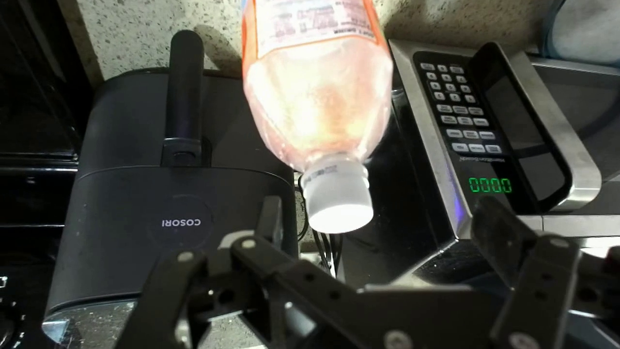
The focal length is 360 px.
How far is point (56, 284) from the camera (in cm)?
32.7
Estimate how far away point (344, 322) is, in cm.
7.5
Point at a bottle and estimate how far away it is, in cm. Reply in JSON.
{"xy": [317, 102], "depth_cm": 17.2}
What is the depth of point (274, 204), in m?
0.148
